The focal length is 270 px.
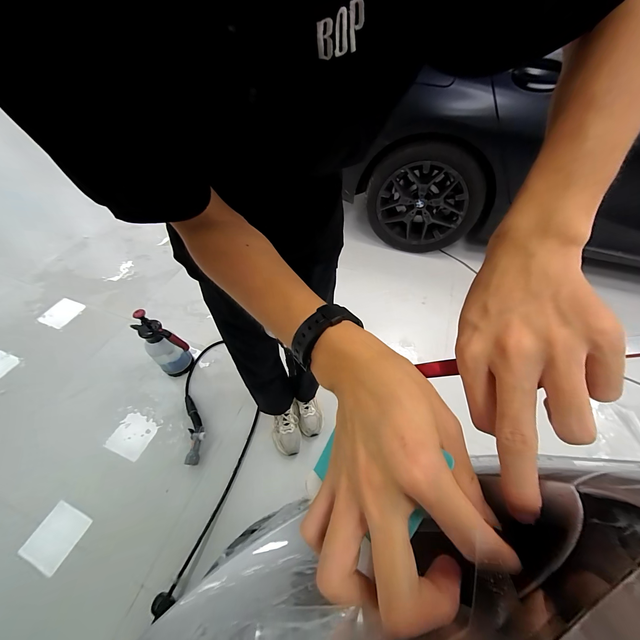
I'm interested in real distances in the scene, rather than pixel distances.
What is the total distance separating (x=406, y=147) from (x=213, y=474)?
1784 millimetres

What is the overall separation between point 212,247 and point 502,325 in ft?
0.81

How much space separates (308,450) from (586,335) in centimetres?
114.1

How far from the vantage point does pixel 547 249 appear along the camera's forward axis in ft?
0.56

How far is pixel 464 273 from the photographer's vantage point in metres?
1.80

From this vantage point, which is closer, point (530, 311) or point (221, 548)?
point (530, 311)

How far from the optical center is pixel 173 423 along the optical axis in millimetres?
1240

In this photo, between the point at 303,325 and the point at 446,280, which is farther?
the point at 446,280

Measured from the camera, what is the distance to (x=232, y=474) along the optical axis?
42.39 inches

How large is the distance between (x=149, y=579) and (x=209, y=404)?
567 mm

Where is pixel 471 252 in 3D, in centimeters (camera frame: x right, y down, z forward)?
(106.6, -47.1, 192.6)

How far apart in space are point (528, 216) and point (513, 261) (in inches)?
1.38

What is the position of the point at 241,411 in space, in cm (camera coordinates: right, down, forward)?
(-34.6, 40.7, 121.5)

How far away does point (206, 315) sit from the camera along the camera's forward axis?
65.23 inches

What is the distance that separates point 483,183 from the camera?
4.959 ft

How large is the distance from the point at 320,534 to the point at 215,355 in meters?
1.32

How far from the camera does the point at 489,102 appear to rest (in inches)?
48.18

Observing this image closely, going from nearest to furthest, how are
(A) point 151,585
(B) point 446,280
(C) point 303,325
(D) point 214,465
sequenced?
(C) point 303,325 → (A) point 151,585 → (D) point 214,465 → (B) point 446,280

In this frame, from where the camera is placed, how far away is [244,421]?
3.903ft

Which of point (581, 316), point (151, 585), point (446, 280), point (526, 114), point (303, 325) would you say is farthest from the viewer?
point (446, 280)

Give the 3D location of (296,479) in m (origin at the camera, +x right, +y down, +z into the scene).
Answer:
(-0.093, 0.618, 1.063)

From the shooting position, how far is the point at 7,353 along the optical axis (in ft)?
5.20

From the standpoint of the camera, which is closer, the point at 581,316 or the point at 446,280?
the point at 581,316
